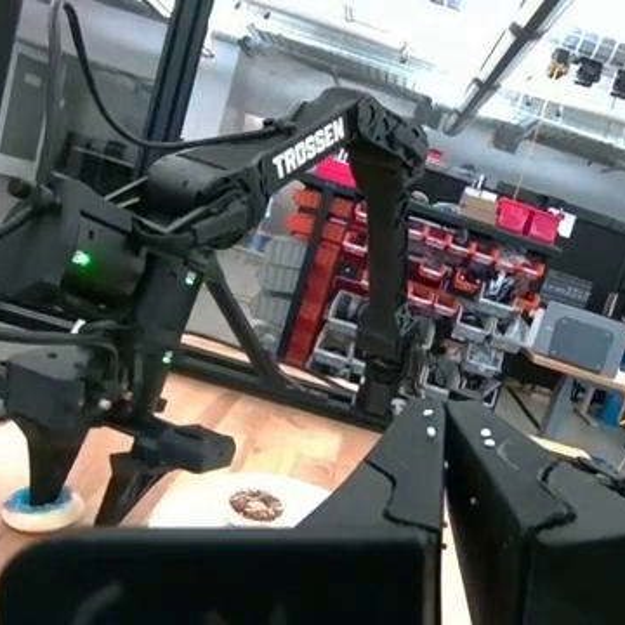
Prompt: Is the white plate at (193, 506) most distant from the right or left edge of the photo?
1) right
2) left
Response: 1

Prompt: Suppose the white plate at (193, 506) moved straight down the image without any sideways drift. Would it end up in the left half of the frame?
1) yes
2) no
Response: 1

